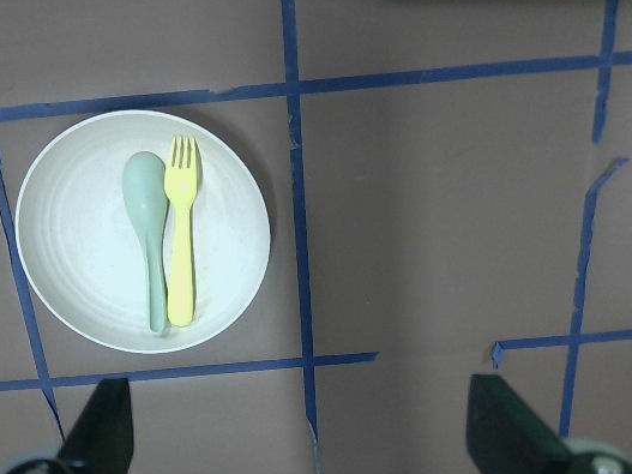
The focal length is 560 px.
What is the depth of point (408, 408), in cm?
51.8
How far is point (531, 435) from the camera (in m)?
0.11
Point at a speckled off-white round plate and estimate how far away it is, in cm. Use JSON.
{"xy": [76, 238], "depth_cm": 46.0}
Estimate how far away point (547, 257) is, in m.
0.47
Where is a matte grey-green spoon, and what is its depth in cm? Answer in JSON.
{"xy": [145, 198], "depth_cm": 43.5}
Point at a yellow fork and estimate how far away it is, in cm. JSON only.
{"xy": [180, 184], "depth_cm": 42.9}
